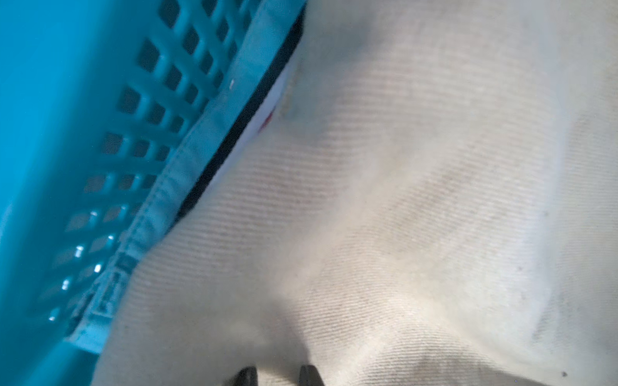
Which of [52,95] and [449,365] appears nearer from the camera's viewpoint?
[52,95]

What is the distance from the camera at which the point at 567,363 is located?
10.5 centimetres

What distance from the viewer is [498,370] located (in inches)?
4.37

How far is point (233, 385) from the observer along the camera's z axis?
78 millimetres

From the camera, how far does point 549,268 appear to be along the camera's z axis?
9.3cm

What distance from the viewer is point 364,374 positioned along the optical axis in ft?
0.334

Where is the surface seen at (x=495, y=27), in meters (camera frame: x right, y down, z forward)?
(0.040, -0.033, 0.064)

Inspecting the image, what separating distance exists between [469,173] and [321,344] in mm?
67

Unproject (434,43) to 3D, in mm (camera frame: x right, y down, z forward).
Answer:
(26, -30, 61)

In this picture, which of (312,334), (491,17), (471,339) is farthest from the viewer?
(471,339)

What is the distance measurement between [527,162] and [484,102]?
2.1cm

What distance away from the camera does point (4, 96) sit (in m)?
0.042

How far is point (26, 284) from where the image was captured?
0.054 meters

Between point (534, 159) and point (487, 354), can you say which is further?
point (487, 354)

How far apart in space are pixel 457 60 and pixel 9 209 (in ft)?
0.320

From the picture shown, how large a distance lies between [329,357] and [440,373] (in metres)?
0.053

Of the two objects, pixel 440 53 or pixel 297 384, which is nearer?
pixel 440 53

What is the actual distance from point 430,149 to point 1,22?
8.8 cm

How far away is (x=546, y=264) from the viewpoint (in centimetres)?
9.1

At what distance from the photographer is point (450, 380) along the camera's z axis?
0.108 metres

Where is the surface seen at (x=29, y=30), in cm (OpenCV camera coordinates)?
(-4.8, -2.6, 4.1)

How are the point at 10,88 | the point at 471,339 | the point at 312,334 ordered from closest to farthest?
the point at 10,88
the point at 312,334
the point at 471,339

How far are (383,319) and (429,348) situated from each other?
0.094ft
